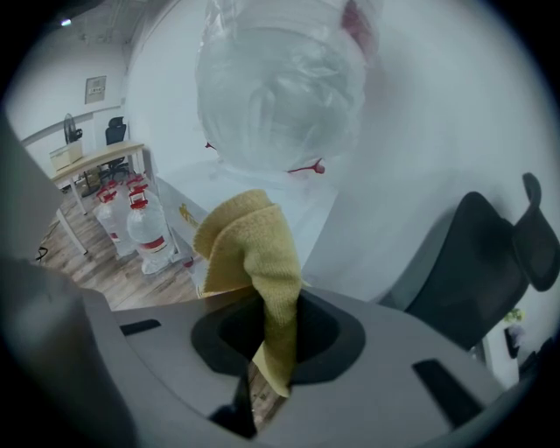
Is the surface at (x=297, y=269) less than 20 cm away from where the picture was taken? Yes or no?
Yes.

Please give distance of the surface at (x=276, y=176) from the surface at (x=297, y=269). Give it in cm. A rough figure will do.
About 14 cm.

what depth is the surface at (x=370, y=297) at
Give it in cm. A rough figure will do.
About 42 cm.

